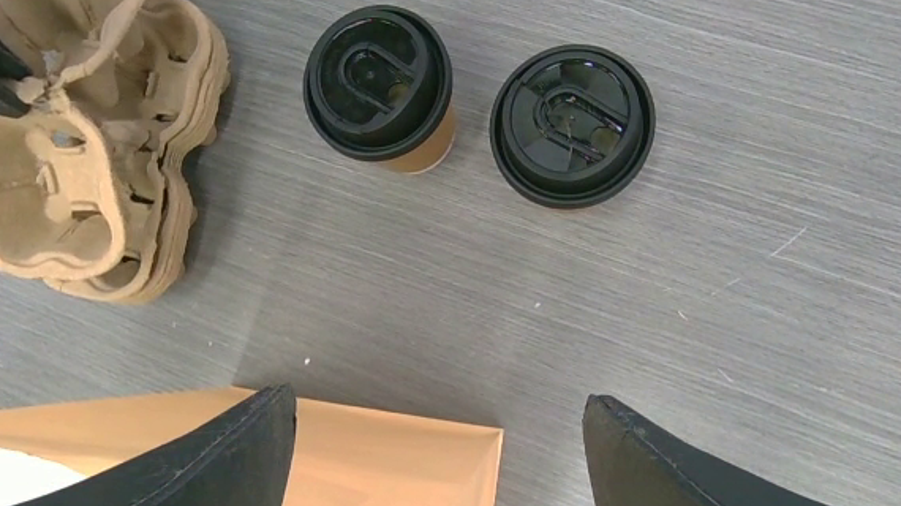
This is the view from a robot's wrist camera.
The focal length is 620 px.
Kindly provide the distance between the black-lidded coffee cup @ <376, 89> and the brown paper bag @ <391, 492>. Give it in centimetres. 22.9
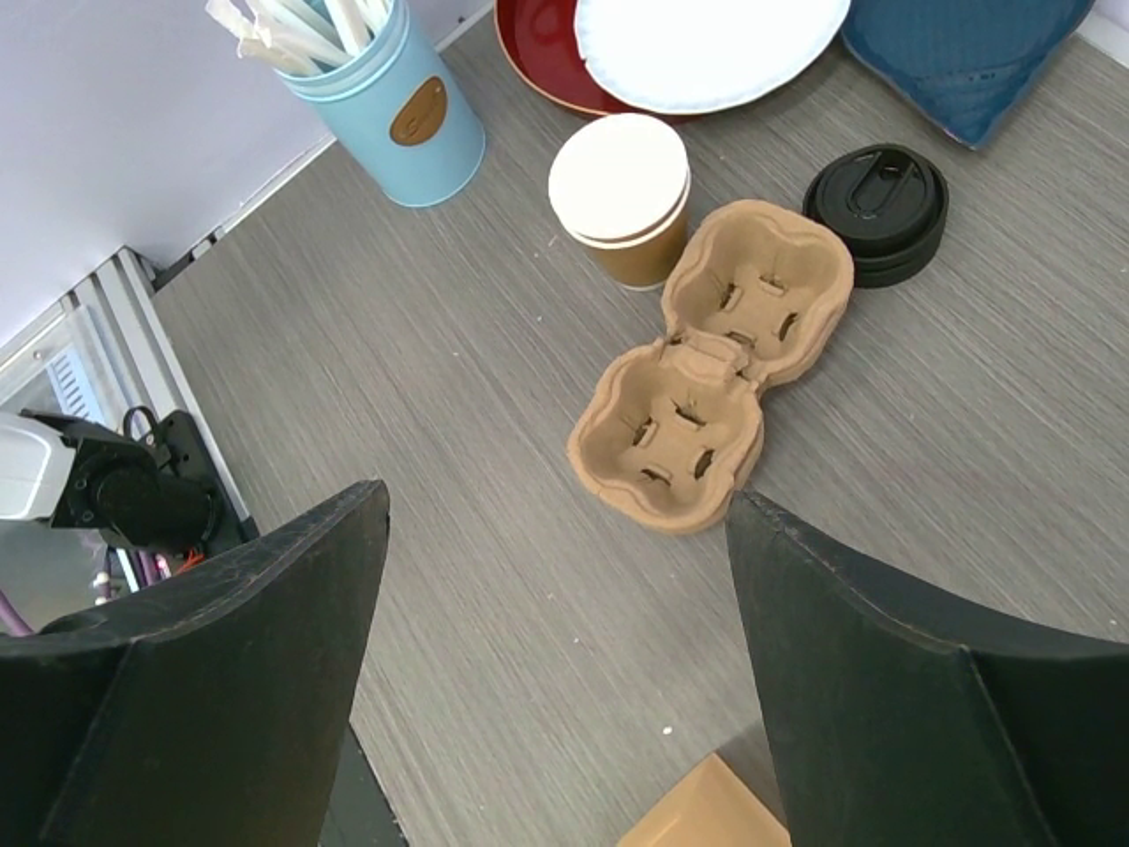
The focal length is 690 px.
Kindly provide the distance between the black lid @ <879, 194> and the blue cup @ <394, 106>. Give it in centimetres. 34.0
